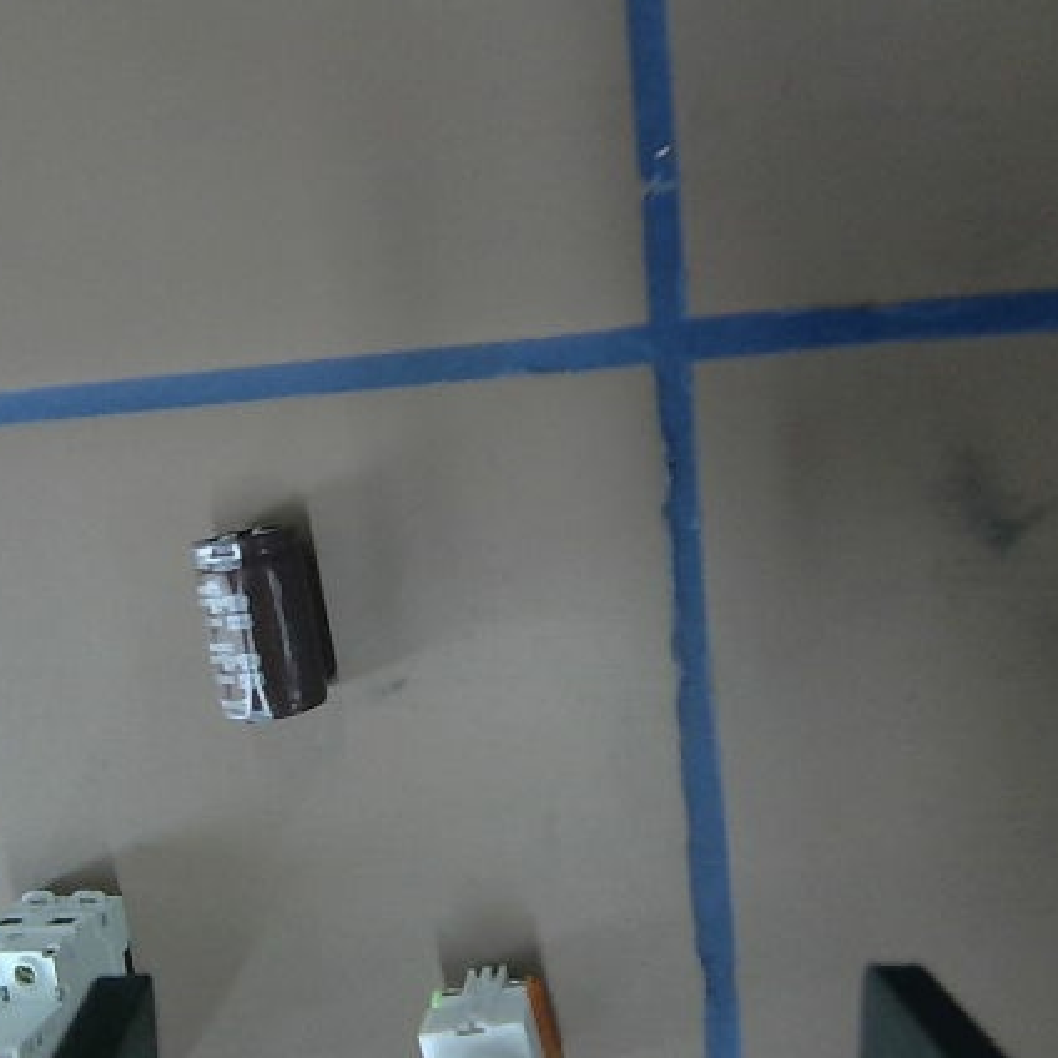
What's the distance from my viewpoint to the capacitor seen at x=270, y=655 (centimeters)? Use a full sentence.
The capacitor seen at x=270, y=655 sits 30.3 cm from the camera.
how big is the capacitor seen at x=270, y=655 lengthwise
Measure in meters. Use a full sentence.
Tip to tip, the capacitor seen at x=270, y=655 measures about 0.050 m.
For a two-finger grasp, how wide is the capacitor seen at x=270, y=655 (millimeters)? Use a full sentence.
The true width of the capacitor seen at x=270, y=655 is 31 mm.
